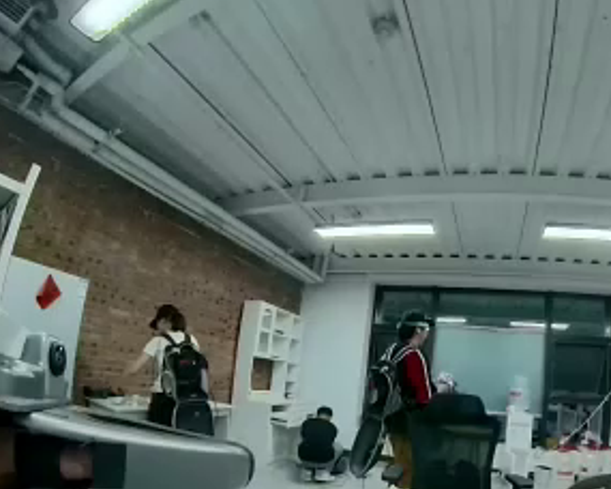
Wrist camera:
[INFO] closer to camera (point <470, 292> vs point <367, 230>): Point <367, 230>.
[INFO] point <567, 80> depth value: 1.5 m.
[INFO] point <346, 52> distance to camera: 1.9 m.
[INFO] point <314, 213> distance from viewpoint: 3.7 m.
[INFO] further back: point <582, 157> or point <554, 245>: Point <554, 245>.
